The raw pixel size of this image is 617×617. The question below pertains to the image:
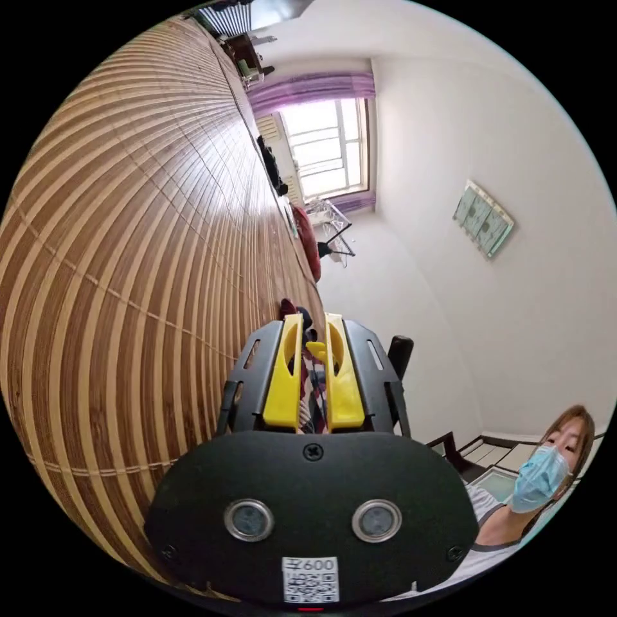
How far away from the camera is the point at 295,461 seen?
44mm
